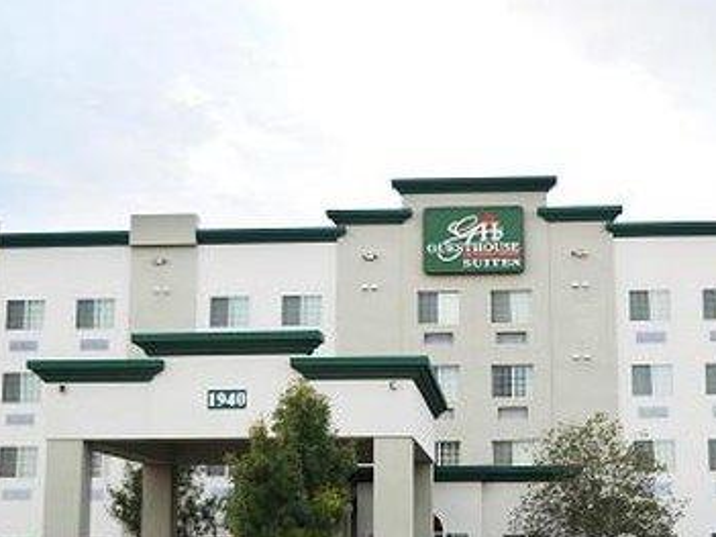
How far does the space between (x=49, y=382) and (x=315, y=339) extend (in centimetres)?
614

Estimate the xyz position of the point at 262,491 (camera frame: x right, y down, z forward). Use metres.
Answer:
(-1.87, 4.35, 25.25)

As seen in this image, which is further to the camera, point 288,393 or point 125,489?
point 125,489

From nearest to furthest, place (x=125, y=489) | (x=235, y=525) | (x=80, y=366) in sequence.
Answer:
(x=235, y=525) → (x=80, y=366) → (x=125, y=489)

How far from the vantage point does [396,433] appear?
2911 centimetres

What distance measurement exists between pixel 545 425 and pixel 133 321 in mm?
17785

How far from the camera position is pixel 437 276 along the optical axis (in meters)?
54.0

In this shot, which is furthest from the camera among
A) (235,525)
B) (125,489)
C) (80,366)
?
(125,489)

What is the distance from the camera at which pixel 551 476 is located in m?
46.4

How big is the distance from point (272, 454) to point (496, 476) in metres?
23.8

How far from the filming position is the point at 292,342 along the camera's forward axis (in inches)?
1164

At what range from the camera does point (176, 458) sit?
35756 mm

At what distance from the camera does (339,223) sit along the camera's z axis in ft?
180

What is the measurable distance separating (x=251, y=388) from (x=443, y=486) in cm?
2028

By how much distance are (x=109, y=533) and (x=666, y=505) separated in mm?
22663

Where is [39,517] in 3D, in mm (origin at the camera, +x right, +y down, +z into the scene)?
(-12961, 10196, 53579)

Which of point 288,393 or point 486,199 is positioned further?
point 486,199

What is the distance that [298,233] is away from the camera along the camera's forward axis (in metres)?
54.6

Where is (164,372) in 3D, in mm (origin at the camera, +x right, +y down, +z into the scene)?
(-4416, 2392, 29869)

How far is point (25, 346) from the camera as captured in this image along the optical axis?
5575cm

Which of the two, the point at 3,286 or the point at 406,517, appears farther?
the point at 3,286

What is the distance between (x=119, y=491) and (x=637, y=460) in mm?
20174

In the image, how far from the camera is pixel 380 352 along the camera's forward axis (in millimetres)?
52502
